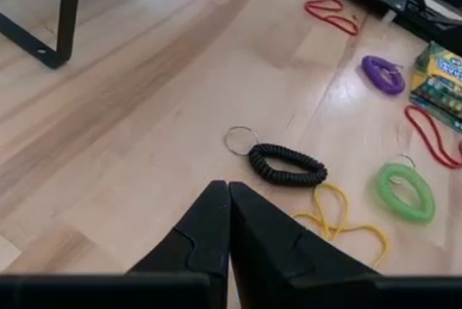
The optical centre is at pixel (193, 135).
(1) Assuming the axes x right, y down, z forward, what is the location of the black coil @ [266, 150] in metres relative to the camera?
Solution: (0.053, 0.012, 0.284)
